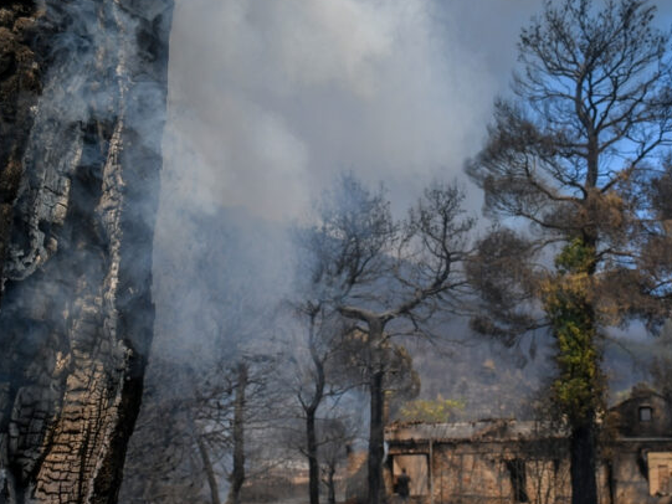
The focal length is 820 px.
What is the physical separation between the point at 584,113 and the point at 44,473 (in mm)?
18108

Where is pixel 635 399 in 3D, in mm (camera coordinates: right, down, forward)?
(11004, 5425, 29396)

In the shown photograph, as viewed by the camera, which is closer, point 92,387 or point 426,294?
point 92,387

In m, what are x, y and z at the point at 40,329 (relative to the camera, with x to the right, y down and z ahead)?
(-1.74, 0.46, 5.11)

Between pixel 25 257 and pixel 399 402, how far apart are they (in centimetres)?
5025

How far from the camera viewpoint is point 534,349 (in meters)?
21.1

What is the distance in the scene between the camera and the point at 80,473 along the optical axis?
16.9 ft

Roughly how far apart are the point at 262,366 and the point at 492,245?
24.2 feet

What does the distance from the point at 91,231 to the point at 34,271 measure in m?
0.45

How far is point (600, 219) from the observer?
19.0 metres

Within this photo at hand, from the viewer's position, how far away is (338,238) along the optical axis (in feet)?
86.9

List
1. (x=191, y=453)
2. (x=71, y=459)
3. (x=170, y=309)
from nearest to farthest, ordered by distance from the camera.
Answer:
(x=71, y=459), (x=170, y=309), (x=191, y=453)

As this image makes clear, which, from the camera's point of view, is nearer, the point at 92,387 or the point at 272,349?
the point at 92,387

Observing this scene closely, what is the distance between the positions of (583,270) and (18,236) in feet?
52.8

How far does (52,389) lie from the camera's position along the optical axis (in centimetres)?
516

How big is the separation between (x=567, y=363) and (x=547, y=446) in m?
4.00

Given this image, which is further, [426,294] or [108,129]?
[426,294]

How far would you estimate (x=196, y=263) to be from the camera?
16.0m

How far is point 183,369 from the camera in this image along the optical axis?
14114 millimetres

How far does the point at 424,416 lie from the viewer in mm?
70010

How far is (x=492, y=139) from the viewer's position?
21.8 m

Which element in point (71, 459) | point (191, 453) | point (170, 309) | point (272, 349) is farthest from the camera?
point (272, 349)

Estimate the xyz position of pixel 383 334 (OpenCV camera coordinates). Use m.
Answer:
(1.55, 2.65, 26.47)
